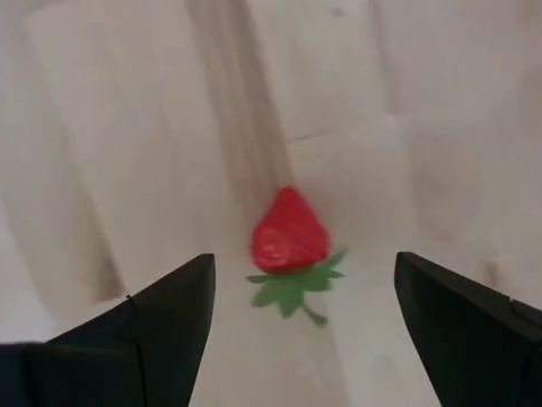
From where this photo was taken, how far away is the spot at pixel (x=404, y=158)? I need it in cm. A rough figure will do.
Around 15 cm.
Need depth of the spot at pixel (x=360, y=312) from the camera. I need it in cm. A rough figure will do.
It's 16 cm away.
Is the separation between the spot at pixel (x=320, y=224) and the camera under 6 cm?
no
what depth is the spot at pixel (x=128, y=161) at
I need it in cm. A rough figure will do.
Roughly 16 cm from the viewpoint.
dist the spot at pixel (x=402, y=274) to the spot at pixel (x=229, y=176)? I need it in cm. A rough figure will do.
My estimate is 8 cm.
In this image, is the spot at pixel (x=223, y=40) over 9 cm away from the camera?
yes
